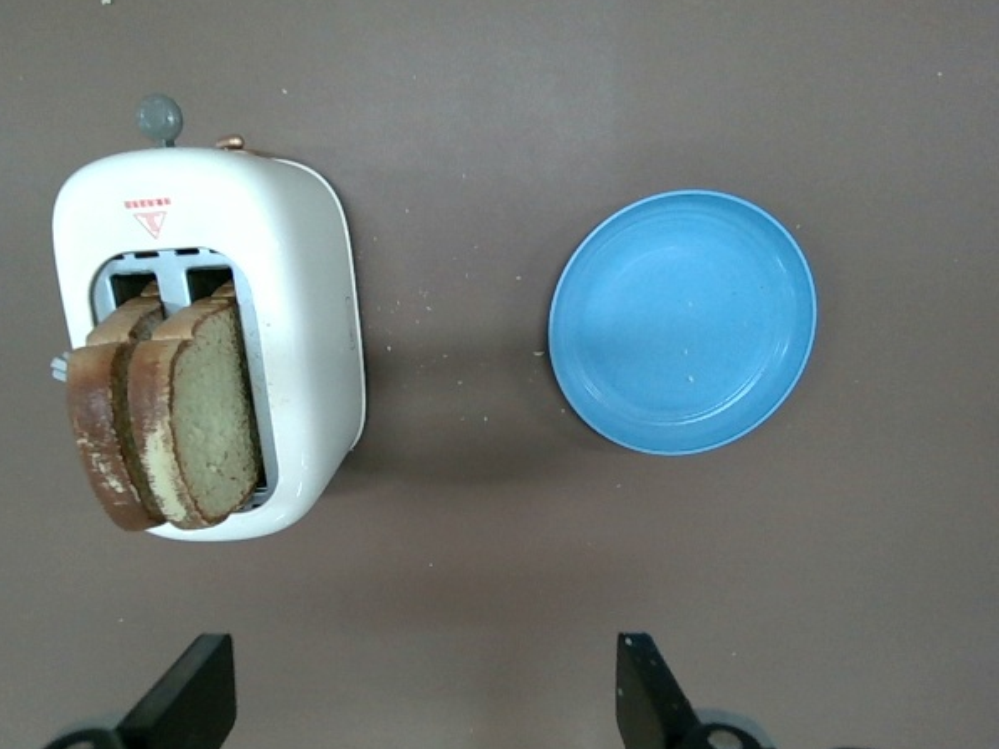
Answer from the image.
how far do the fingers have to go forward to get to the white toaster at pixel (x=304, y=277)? 20.5 cm
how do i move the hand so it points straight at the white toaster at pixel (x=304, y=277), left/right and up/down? Left by 8.1 cm and up by 11.3 cm
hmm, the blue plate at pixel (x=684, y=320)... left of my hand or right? Right
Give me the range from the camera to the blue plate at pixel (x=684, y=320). 49.8 cm
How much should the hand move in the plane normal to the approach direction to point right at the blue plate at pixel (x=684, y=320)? Right by 17.6 cm and up by 9.4 cm
